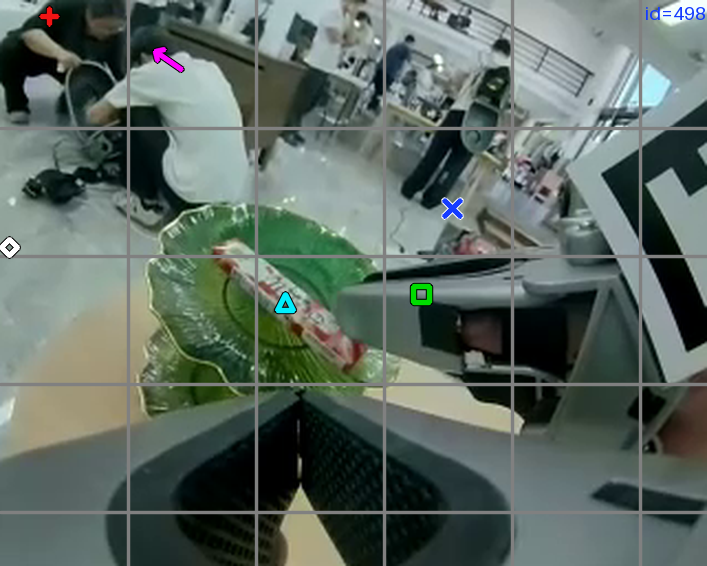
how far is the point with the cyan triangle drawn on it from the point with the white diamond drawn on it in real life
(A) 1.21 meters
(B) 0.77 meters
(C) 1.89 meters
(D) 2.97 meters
(A)
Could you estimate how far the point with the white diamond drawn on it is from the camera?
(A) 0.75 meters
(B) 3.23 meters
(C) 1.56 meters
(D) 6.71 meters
(A)
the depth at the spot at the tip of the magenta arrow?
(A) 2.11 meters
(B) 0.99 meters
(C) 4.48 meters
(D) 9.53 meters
(B)
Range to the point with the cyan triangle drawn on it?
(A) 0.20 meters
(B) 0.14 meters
(A)
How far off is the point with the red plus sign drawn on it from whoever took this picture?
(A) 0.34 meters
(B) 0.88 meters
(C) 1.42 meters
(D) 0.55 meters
(B)
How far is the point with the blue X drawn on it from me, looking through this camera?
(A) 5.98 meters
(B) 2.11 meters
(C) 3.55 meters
(C)
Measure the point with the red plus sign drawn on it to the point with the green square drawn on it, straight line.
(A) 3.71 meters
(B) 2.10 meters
(B)
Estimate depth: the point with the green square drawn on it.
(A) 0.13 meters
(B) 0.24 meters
(A)
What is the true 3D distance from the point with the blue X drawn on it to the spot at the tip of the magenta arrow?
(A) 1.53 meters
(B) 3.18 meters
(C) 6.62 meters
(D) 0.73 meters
(B)
